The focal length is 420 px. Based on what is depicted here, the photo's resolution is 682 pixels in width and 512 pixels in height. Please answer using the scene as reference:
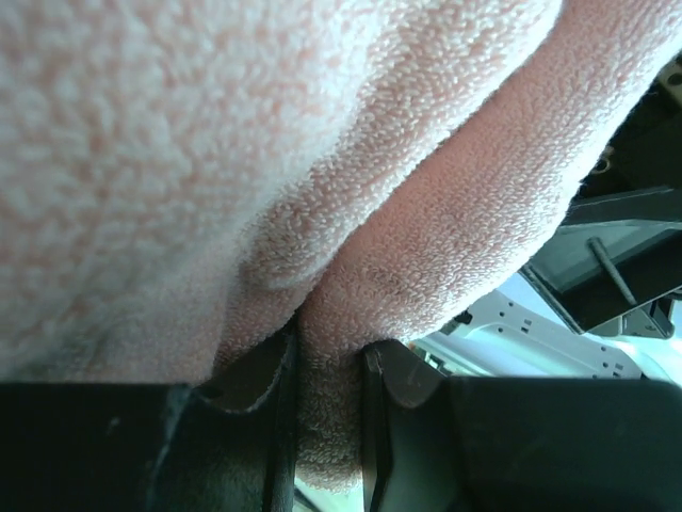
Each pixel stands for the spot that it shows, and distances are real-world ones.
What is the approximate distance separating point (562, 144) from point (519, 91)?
0.016m

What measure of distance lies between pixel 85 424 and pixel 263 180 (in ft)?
0.189

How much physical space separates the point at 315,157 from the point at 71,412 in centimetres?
6.9

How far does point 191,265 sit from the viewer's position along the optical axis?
0.084 metres

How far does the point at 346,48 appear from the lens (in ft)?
0.249

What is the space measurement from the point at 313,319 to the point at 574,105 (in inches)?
3.29

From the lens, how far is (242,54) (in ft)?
0.205

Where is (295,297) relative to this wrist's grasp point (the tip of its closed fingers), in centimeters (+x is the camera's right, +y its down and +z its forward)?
(-0.9, -0.8, -3.6)

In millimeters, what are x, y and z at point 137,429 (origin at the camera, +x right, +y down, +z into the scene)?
(-15, 13, 31)

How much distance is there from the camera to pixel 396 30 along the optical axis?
8.0cm

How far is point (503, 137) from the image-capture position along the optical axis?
10.1 centimetres

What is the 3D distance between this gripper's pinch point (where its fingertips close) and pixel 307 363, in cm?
3.7

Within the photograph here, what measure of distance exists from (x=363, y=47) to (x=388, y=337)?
7.2 cm

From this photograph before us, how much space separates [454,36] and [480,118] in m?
0.025

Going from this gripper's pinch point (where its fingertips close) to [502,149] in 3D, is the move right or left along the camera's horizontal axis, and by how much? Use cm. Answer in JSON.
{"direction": "right", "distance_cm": 4.2}

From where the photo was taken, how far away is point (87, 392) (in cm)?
3.3

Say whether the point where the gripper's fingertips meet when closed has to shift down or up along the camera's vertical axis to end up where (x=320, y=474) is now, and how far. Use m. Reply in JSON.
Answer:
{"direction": "down", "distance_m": 0.043}

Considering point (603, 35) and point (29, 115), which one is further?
point (603, 35)

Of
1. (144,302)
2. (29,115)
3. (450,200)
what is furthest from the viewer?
(450,200)

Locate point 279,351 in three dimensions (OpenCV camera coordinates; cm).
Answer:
(-1.4, 2.1, 9.5)

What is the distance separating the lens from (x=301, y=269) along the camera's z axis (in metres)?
0.106

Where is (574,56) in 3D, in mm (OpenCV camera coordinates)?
(53, -46, 94)

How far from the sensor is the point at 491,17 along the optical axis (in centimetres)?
8.3

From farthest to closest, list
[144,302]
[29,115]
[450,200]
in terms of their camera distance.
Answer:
[450,200]
[144,302]
[29,115]

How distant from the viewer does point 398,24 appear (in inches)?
3.13

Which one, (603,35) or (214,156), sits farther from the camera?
(603,35)

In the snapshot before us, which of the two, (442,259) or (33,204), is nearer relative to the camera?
(33,204)
